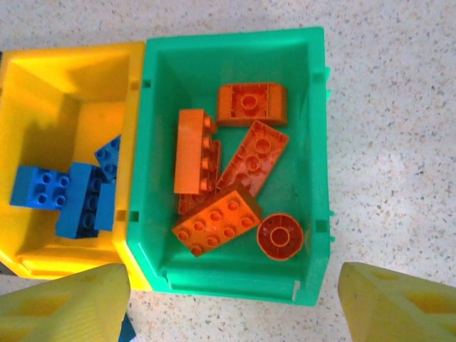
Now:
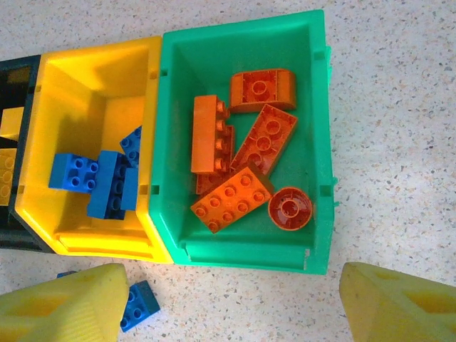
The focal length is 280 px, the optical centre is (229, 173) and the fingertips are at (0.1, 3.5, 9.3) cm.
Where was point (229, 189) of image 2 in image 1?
[214, 213]
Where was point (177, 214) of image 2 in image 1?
[157, 238]
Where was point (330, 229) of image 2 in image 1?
[325, 263]
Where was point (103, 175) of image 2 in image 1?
[75, 190]
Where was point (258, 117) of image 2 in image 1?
[248, 134]
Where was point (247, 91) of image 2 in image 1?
[236, 105]
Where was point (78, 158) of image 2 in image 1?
[46, 172]
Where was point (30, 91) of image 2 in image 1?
out of view
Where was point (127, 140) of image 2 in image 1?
[103, 151]
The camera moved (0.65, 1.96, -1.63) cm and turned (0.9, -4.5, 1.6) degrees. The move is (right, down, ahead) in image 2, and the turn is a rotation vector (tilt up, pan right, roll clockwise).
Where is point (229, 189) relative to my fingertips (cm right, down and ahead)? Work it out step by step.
Same point in image 1: (214, 213)
Lens distortion: small
Corrected for the turn = (214, 213) rotated by (-0.9, 4.5, -1.6) degrees = (237, 218)
Disparity in y = 218 − 189 = 29 px
Pixels from centre = 218 − 173 = 45 px
Depth = (focal length × move down − pixels from centre × move ahead) ÷ disparity = (280 × 1.96 − 45 × (-1.63)) ÷ 29 = (548.8 − (-73.35)) ÷ 29 = 622.15 ÷ 29 = 21.5 cm
Right of the camera = (x − centre x) × depth ÷ focal length = (229 − 229) × 21.5 ÷ 280 = 0.0 cm
Down from the camera = (y − centre y) × depth ÷ focal length = (189 − 173) × 21.5 ÷ 280 = 1.2 cm
From the fingertips = (right, down, depth) − fingertips = (0.0, 1.2, 21.5) − (0.1, 3.5, 9.3) = (-0.1, -2.3, 12.2) cm
Between the fingers? no
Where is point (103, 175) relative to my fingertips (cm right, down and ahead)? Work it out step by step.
Same point in image 1: (75, 190)
Lens distortion: small
Corrected for the turn = (75, 190) rotated by (-0.9, 4.5, -1.6) degrees = (103, 198)
Disparity in y = 198 − 175 = 23 px
Pixels from centre = 198 − 173 = 25 px
Depth = (focal length × move down − pixels from centre × move ahead) ÷ disparity = (280 × 1.96 − 25 × (-1.63)) ÷ 23 = (548.8 − (-40.75)) ÷ 23 = 589.55 ÷ 23 = 25.6 cm
Right of the camera = (x − centre x) × depth ÷ focal length = (103 − 229) × 25.6 ÷ 280 = -11.5 cm
Down from the camera = (y − centre y) × depth ÷ focal length = (175 − 173) × 25.6 ÷ 280 = 0.2 cm
From the fingertips = (right, down, depth) − fingertips = (-11.5, 0.2, 25.6) − (0.1, 3.5, 9.3) = (-11.6, -3.3, 16.3) cm
Between the fingers? no
